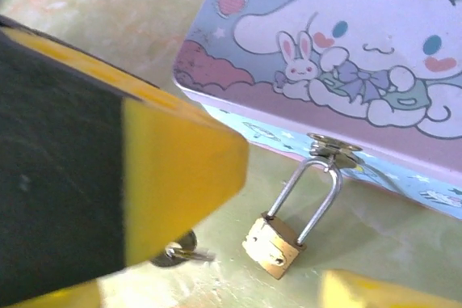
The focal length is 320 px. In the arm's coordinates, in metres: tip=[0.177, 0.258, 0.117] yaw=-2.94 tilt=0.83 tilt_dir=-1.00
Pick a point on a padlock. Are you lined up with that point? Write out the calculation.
Padlock: at (272, 247)
Where the gripper would land if lowered vertically: (274, 278)
Error right in the image ≈ 0.002 m
Error up in the image ≈ 0.017 m
Image right, in the arm's axes = (cos(yaw), sin(yaw)) = (cos(-2.94), sin(-2.94)) = (-0.980, -0.200)
Image up, in the arm's axes = (-sin(yaw), cos(yaw)) = (0.200, -0.980)
Move = error right × image right + error up × image up = 0.002 × (-0.980, -0.200) + 0.017 × (0.200, -0.980) = (0.001, -0.017) m
New position = tip + move = (0.177, 0.258) + (0.001, -0.017) = (0.178, 0.241) m
Length of the move = √(0.001² + (-0.017)²) = 0.017 m
Lined up (within 0.02 m)? 0.017 < 0.02, so yes
